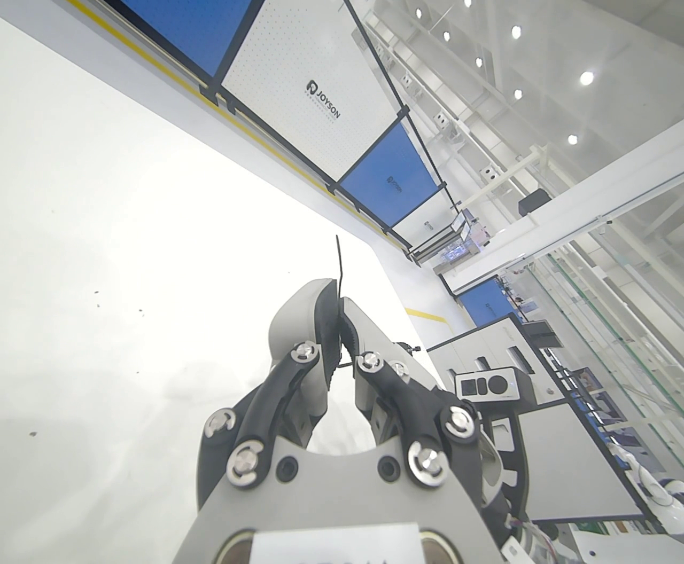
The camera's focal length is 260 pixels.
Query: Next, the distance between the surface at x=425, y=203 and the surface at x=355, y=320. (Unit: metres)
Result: 3.49
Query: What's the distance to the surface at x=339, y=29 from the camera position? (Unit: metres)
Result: 1.58
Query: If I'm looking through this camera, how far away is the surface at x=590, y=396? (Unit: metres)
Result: 3.31
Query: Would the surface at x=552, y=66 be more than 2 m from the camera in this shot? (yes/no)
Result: Yes
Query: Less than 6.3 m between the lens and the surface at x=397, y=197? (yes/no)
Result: Yes
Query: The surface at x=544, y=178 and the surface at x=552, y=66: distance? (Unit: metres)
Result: 1.51
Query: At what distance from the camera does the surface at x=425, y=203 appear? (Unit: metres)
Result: 3.17
